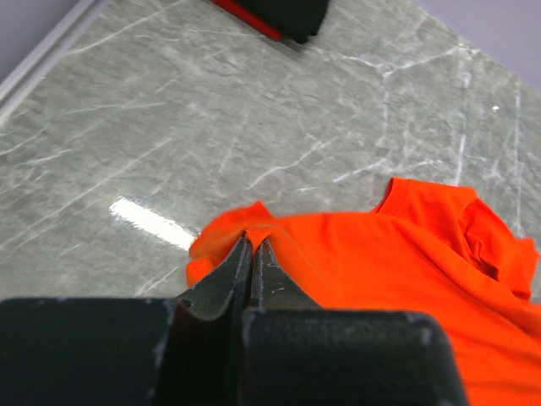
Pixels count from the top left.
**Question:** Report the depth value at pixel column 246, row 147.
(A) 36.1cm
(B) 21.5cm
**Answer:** A

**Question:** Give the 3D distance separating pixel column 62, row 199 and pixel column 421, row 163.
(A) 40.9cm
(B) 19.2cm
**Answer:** A

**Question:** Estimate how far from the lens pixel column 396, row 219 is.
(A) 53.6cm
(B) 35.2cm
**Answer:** B

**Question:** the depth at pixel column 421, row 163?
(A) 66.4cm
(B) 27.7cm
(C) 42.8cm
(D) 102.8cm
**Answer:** C

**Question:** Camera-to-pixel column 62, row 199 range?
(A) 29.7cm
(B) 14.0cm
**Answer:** A

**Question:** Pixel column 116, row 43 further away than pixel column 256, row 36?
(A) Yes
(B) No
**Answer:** B

